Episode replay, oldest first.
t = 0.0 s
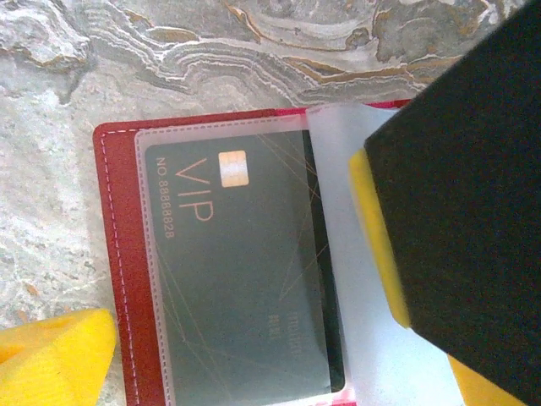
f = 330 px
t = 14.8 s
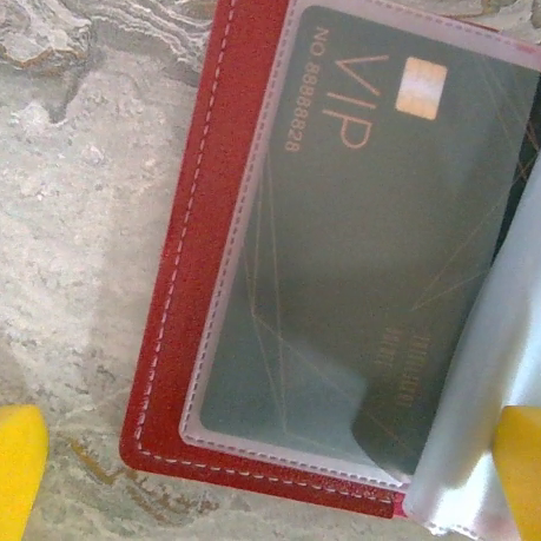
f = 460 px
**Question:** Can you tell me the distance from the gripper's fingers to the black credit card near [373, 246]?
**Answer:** 4.3 centimetres

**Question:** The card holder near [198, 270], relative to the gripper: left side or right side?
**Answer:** left

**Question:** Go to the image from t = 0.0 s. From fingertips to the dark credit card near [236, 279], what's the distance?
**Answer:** 2.3 centimetres

